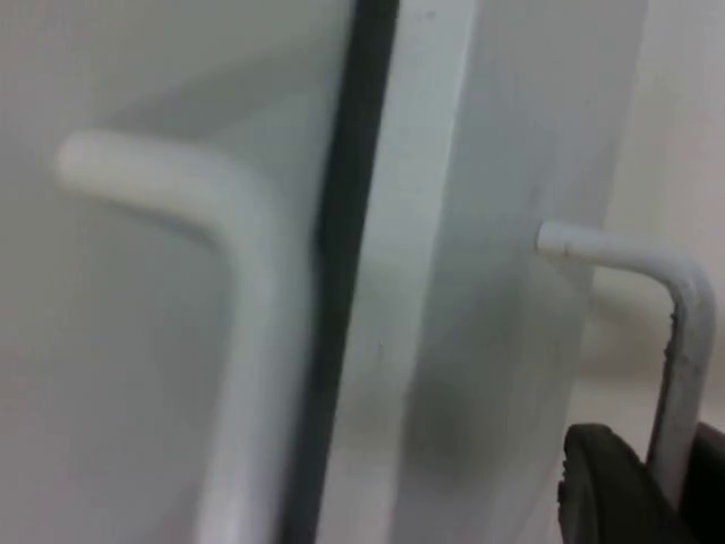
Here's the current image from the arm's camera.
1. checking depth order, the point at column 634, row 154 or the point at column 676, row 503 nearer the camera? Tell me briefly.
The point at column 676, row 503, I think.
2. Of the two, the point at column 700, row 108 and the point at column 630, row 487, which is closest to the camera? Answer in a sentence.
The nearer one is the point at column 630, row 487.
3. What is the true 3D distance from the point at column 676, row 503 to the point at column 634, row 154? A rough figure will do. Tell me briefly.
Approximately 0.09 metres.
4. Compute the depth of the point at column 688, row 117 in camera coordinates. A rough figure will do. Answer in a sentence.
I'd estimate 0.16 metres.
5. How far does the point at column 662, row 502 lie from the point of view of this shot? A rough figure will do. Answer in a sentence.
It's about 0.09 metres away.
